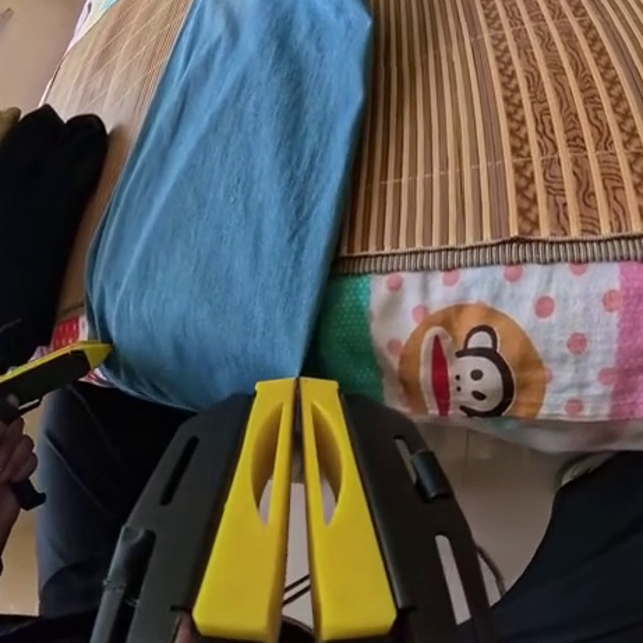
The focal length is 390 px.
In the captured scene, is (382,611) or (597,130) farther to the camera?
(597,130)

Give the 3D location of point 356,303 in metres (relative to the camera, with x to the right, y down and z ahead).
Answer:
(0.019, -0.010, 0.217)

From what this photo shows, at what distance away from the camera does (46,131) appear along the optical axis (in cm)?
44.4

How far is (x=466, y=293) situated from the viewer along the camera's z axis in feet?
0.611

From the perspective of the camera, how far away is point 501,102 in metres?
0.193

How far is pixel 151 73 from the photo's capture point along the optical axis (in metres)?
0.475

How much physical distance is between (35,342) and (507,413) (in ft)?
1.927

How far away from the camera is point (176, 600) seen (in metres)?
0.052

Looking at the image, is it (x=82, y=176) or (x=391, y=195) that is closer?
(x=391, y=195)

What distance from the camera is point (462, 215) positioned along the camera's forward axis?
0.633ft

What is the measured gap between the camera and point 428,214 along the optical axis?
20.3cm

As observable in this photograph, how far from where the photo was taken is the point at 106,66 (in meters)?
0.638

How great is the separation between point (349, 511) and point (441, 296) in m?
0.142

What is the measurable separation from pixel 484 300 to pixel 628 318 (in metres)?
0.067

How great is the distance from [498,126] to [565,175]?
0.047 m

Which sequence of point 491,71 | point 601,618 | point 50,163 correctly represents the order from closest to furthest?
1. point 601,618
2. point 491,71
3. point 50,163

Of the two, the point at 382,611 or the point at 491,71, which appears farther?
the point at 491,71

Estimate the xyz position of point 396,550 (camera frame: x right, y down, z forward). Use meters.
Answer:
(0.015, 0.042, 0.065)

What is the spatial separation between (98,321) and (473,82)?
396 millimetres

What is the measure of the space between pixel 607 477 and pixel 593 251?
0.171 meters

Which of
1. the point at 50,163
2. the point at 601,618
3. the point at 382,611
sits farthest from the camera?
the point at 50,163

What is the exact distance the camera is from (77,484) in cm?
39.3

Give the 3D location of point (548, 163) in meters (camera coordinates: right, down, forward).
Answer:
(0.111, -0.080, 0.171)
